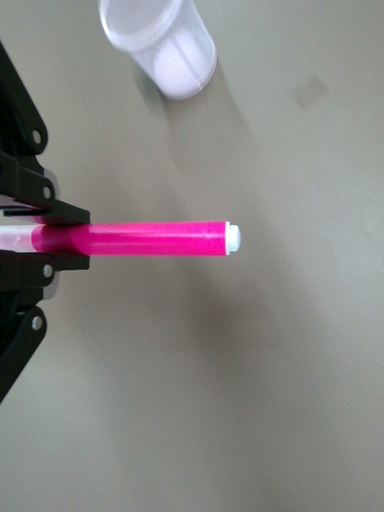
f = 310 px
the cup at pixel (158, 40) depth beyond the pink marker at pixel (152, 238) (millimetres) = 145
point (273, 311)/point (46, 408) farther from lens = point (46, 408)
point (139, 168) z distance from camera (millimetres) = 391
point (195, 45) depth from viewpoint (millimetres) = 320
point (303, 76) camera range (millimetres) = 311
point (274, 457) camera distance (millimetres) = 305
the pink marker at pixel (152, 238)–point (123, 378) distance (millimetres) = 300
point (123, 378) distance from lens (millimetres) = 385
